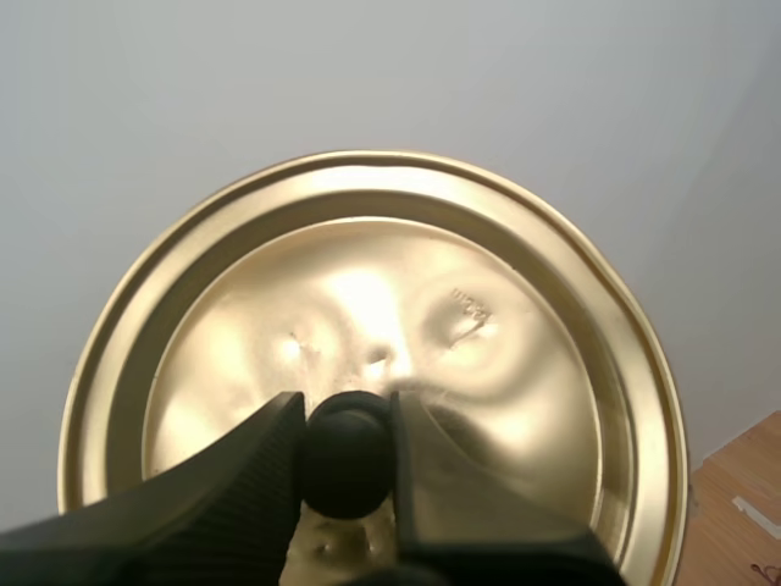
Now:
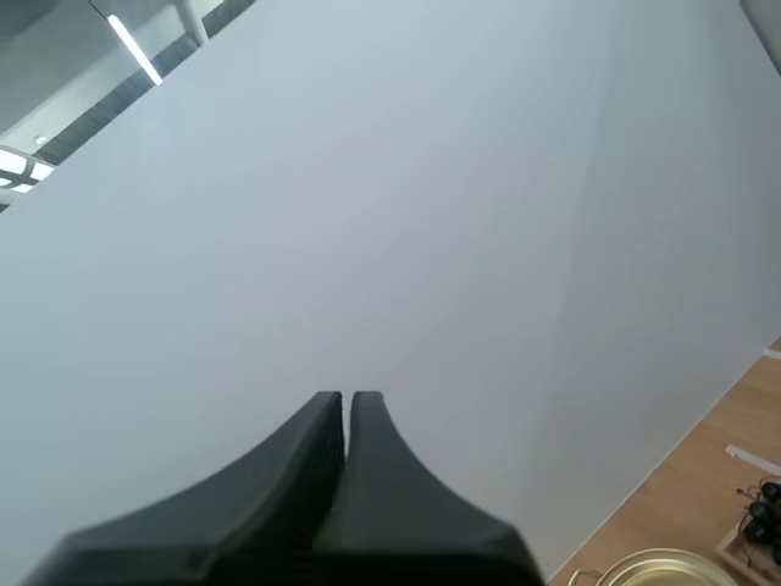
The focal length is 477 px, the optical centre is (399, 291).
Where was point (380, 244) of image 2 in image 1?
hidden
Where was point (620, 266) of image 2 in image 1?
[693, 283]
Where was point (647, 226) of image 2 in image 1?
[739, 240]
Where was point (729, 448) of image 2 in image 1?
[736, 500]
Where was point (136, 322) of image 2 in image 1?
[38, 252]
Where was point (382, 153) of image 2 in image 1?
[456, 68]
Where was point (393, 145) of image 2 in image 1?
[474, 60]
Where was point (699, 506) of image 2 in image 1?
[693, 558]
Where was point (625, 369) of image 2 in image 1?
hidden
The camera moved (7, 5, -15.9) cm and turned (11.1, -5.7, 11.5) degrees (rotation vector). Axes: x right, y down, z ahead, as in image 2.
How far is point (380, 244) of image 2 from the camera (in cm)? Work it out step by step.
Same point in image 1: hidden, so can't triangulate
Depth: about 54.0 cm
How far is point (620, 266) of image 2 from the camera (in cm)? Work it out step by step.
Same point in image 1: (693, 283)
Lens distortion: small
Without the rotation = (693, 283) rotated by (-11.1, 5.7, -11.5) degrees = (765, 310)
Parallax in x = 765 - 620 = 145 px
Pixels from centre = 765 - 399 = 366 px
Depth = (focal length * move right - pixels from centre * move ahead) / parallax = (477 * 7 - 366 * (-15.9)) / 145 = (3339 - (-5819.4)) / 145 = 9158.4 / 145 = 63.2 cm
